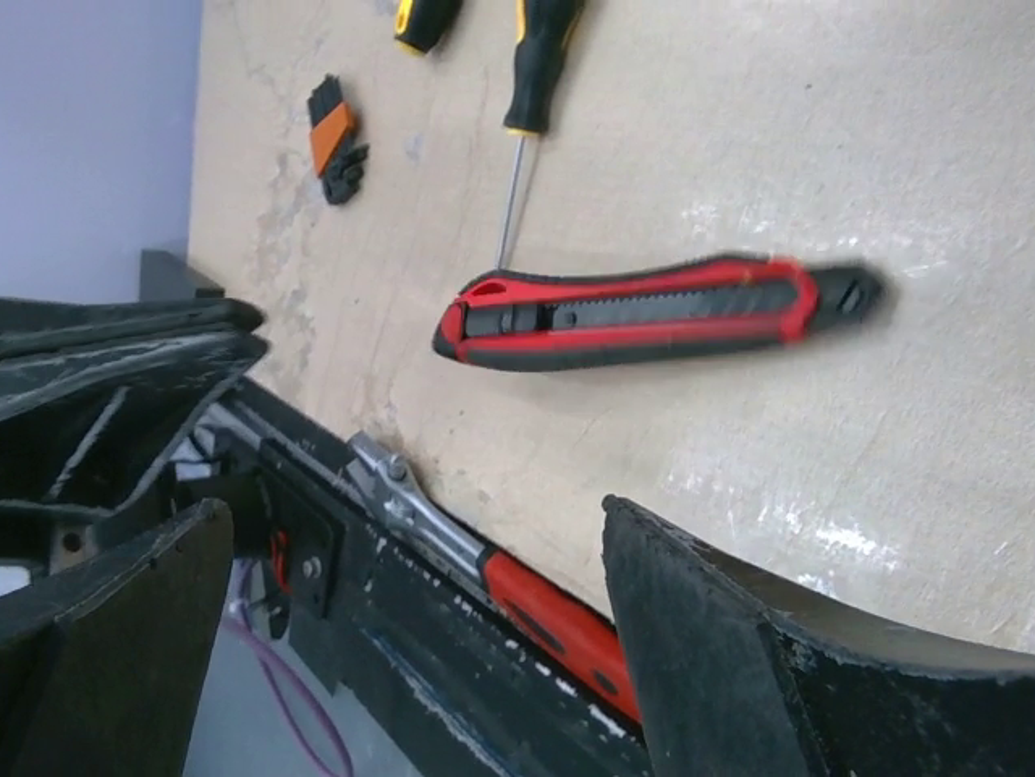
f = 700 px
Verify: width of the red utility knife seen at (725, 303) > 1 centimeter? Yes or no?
yes

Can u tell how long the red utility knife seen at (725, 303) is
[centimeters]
15.5 centimeters

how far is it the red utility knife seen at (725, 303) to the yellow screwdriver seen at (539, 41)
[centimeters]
13.3 centimeters

